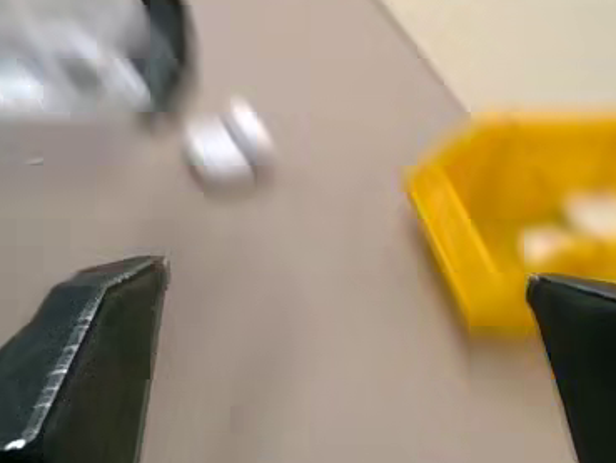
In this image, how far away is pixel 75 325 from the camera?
0.069 meters

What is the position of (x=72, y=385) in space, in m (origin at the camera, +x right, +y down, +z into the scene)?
(-0.022, 0.015, 0.062)

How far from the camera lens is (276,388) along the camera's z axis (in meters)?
0.319

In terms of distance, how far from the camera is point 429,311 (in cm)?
36.7

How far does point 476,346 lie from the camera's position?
0.353m

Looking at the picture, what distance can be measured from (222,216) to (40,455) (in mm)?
348

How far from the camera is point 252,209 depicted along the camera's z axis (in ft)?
1.339

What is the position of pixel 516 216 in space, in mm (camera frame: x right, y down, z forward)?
(132, -9, 419)

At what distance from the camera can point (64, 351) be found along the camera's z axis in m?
0.065

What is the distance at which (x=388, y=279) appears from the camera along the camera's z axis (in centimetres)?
38.0

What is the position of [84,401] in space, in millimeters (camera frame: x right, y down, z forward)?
(-22, 17, 64)

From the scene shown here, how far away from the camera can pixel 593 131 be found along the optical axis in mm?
395

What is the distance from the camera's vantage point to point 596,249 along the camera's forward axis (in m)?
0.312
